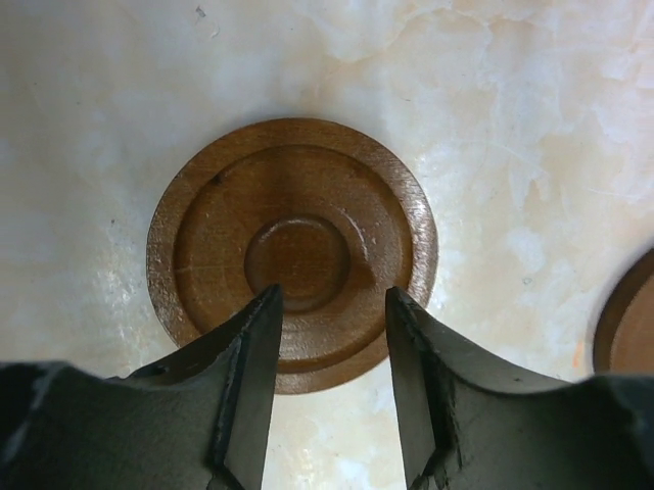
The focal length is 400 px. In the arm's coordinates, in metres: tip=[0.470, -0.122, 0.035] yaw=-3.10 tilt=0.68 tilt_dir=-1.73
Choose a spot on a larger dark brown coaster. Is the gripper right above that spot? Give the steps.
Larger dark brown coaster: pixel (300, 204)
Where the gripper would land: (330, 287)
Gap right in the picture ≈ -0.012 m
Gap up in the picture ≈ 0.034 m
Picture right, in the arm's axes = (cos(yaw), sin(yaw)) = (cos(-3.10), sin(-3.10)) = (-0.999, -0.042)
Picture up, in the arm's axes = (-sin(yaw), cos(yaw)) = (0.042, -0.999)
Move = gap right * picture right + gap up * picture up = -0.012 * (-0.999, -0.042) + 0.034 * (0.042, -0.999) = (0.013, -0.033) m
Goal = tip + move = (0.470, -0.122) + (0.013, -0.033) = (0.483, -0.155) m
Length of the move = sqrt(0.013^2 + (-0.033)^2) = 0.035 m
Lined up (within 0.02 m)? 0.035 >= 0.02, so no
